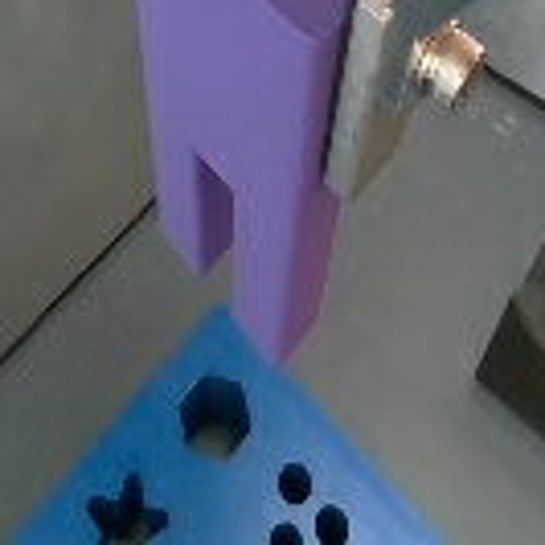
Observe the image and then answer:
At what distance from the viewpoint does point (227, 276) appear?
0.491 m

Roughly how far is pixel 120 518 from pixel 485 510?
227mm

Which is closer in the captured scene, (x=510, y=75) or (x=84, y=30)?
(x=84, y=30)

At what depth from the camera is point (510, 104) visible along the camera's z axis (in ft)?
1.954

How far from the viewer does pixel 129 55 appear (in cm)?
49.1

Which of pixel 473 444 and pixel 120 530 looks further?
pixel 473 444

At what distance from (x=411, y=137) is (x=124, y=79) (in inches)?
9.93

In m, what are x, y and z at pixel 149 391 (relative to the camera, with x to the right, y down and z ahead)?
(-0.075, 0.053, 0.390)

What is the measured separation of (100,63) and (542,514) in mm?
384

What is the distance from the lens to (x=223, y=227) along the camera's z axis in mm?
199

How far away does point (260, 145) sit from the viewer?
0.442 feet

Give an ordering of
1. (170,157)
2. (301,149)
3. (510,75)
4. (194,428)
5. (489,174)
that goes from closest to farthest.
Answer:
(301,149) → (170,157) → (194,428) → (489,174) → (510,75)

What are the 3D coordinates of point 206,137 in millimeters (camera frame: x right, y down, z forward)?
(-16, -24, 152)

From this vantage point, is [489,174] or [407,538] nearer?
[407,538]

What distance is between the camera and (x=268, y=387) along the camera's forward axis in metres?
0.397

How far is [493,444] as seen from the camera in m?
0.447

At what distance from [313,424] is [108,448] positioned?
12.0 centimetres

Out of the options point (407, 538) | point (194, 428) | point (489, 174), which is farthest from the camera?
point (489, 174)

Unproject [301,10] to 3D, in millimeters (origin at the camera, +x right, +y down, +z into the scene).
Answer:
(5, -34, 110)

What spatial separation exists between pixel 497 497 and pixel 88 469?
25.6 centimetres

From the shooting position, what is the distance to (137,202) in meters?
0.504

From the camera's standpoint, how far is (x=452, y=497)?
16.91 inches
